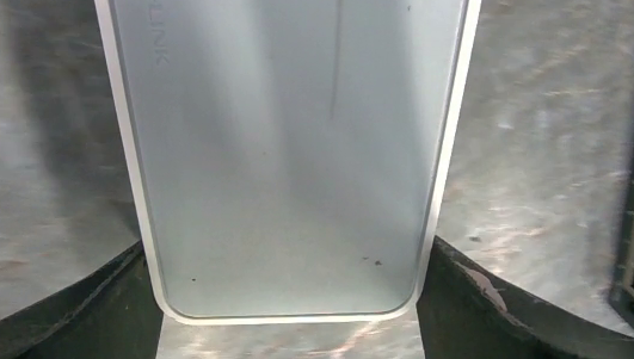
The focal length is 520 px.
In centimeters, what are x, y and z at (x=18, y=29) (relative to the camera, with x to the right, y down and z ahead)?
(-6.5, -3.3, 10.9)

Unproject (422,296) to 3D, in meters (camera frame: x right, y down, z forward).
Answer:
(0.028, 0.031, 0.137)

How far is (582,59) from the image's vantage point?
0.154 m

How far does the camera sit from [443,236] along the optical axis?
0.179 metres

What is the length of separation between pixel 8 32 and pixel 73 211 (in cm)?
4.9

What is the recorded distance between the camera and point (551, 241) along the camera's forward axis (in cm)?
19.6

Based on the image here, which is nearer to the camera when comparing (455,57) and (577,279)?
(455,57)

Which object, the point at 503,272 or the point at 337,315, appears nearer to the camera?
the point at 337,315

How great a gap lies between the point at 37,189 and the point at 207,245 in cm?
4.8

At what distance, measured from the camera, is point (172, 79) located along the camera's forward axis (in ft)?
0.327

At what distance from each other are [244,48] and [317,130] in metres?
0.023

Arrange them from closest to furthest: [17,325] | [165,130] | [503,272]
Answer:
[17,325], [165,130], [503,272]

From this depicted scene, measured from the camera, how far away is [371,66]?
102 millimetres

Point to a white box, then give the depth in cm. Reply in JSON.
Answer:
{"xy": [289, 97], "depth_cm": 10.4}

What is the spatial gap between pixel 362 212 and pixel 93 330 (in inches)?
2.44

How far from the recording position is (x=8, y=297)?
0.145m

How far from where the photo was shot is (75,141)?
12.6cm

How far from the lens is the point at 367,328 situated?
0.195 meters
